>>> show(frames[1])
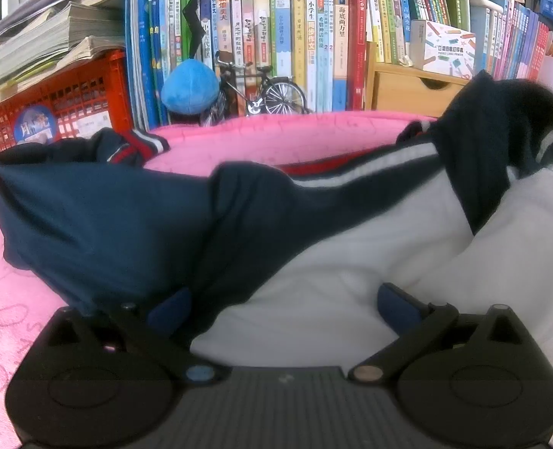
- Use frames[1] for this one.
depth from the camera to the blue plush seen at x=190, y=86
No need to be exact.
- Approximately 0.31 m
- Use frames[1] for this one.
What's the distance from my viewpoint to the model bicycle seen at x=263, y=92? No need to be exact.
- Approximately 0.39 m
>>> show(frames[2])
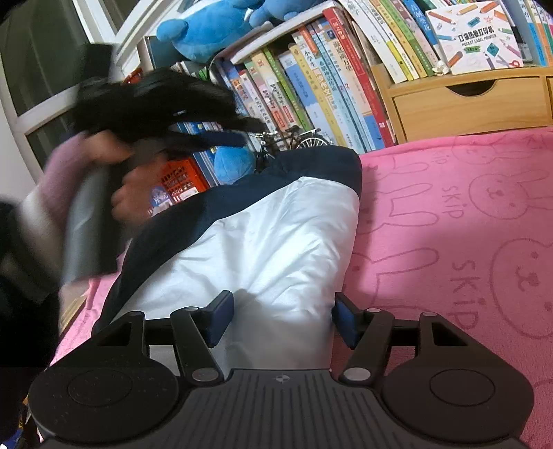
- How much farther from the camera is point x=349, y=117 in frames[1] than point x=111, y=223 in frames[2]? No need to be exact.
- 0.24 m
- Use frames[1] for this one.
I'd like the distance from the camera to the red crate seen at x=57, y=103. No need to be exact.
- Approximately 0.30 m
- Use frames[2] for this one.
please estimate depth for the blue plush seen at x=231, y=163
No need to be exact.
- Approximately 0.40 m
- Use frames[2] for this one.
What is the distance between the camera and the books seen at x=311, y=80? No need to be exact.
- Approximately 0.35 m
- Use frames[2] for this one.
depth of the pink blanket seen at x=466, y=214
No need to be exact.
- Approximately 0.17 m
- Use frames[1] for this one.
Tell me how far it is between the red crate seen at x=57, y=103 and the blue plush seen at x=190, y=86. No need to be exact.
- Approximately 0.22 m
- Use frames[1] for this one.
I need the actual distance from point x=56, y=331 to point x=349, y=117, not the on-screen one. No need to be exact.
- Approximately 0.41 m
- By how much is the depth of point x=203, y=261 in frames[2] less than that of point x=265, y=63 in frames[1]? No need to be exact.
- 0.22 m
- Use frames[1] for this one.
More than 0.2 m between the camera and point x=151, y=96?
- Yep
